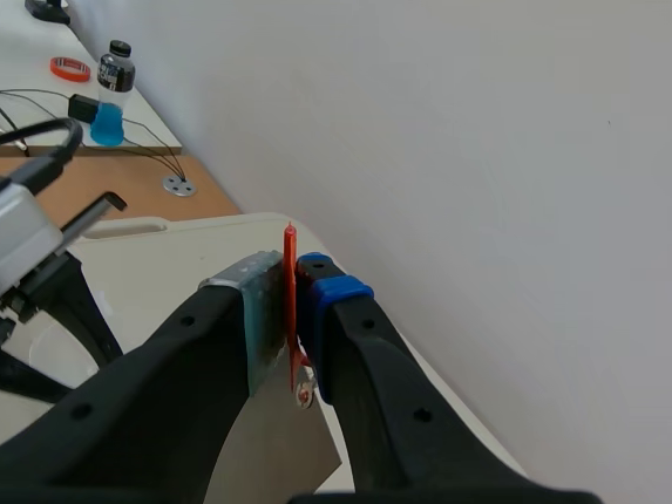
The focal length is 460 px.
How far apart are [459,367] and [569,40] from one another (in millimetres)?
488

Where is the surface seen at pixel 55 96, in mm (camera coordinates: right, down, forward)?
(-660, -366, 1074)

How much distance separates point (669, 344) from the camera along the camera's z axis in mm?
538

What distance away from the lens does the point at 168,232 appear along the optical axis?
1.936ft

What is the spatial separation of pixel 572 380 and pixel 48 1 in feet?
5.537

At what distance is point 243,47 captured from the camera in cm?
96.2

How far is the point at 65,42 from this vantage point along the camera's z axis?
4.246 feet

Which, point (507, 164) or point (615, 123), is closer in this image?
point (615, 123)

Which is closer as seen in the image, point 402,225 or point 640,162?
point 640,162

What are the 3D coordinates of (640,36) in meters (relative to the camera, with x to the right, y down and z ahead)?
(0.341, -0.241, 0.510)

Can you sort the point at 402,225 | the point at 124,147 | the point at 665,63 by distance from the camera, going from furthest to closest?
the point at 124,147 → the point at 402,225 → the point at 665,63

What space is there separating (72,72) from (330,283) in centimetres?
134.8

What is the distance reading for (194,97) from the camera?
111.7cm

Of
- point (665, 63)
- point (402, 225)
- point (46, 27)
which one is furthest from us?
point (46, 27)

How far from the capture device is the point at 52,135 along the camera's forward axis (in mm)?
967

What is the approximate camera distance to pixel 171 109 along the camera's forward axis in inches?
46.97

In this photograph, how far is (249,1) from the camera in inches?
36.44

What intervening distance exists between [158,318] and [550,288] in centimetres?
50.0

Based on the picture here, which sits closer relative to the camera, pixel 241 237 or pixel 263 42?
pixel 241 237

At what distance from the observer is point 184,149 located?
3.840 ft

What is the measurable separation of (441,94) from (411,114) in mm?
59

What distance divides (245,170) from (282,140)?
0.141 m

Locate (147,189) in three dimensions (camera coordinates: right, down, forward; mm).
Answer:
(-406, -135, 986)
